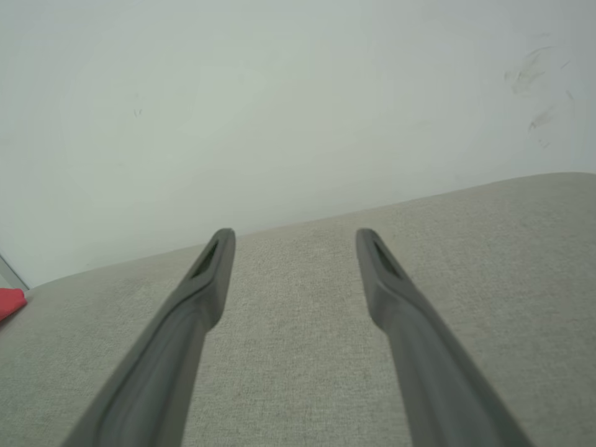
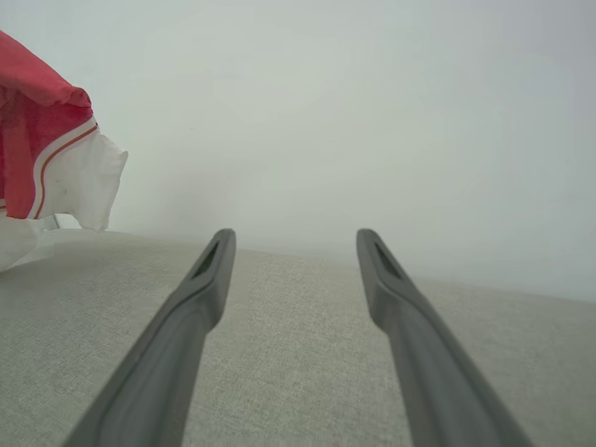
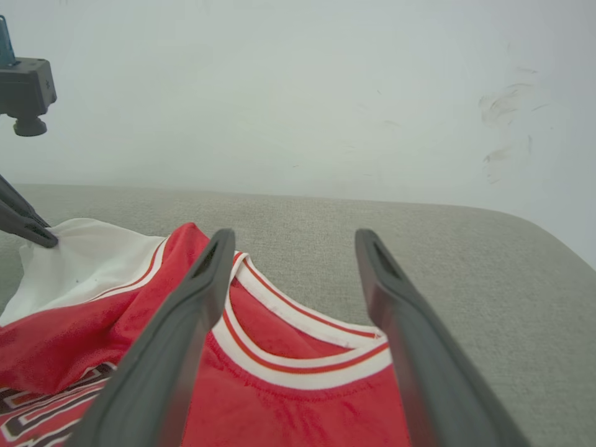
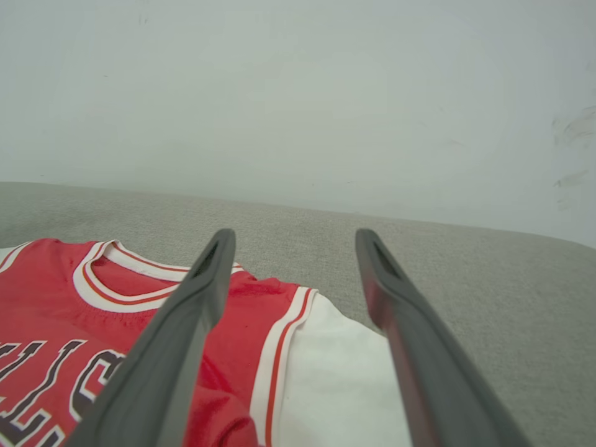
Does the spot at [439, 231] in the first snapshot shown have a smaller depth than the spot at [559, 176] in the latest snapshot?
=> yes
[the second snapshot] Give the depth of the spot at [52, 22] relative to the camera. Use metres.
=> 0.636
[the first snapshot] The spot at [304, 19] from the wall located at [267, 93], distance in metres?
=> 0.142
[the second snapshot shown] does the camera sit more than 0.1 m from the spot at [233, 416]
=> yes
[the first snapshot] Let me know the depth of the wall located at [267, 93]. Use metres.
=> 0.584
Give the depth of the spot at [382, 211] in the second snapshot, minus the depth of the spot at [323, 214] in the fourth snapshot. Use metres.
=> 0.115
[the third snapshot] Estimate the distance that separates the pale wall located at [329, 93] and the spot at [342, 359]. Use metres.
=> 0.454
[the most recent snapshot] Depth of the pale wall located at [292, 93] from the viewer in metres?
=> 0.532
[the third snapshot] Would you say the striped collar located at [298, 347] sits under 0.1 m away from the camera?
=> no
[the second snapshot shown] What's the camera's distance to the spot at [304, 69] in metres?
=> 0.497
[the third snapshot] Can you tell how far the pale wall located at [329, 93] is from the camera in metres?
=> 0.519
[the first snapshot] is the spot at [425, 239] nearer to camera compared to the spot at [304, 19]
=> yes
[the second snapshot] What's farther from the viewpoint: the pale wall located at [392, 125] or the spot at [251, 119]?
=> spot at [251, 119]
